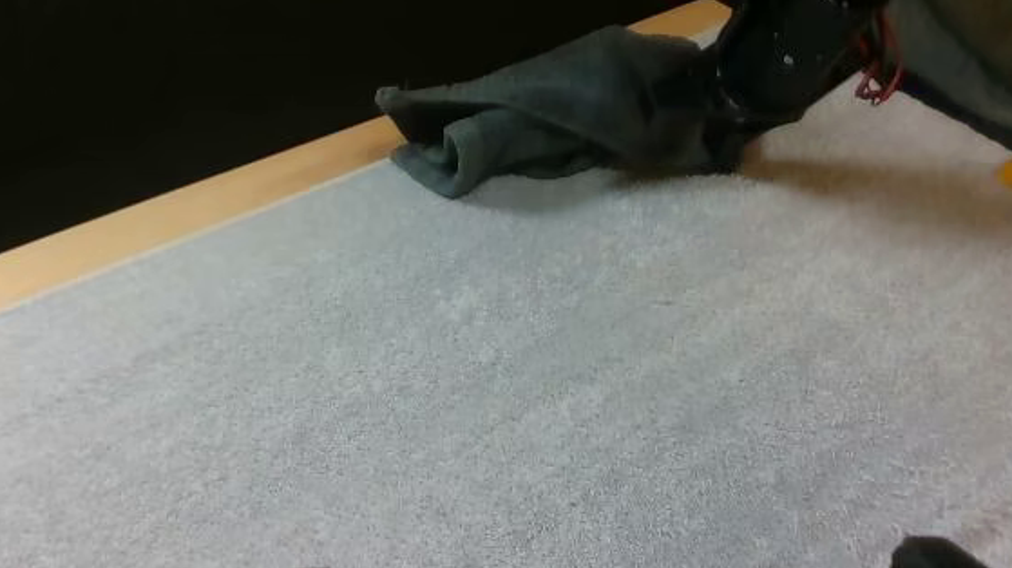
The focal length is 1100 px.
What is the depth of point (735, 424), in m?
0.567
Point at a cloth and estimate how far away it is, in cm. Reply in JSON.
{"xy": [616, 96], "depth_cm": 71.4}
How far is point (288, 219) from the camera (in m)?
0.682
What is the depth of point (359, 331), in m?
0.609
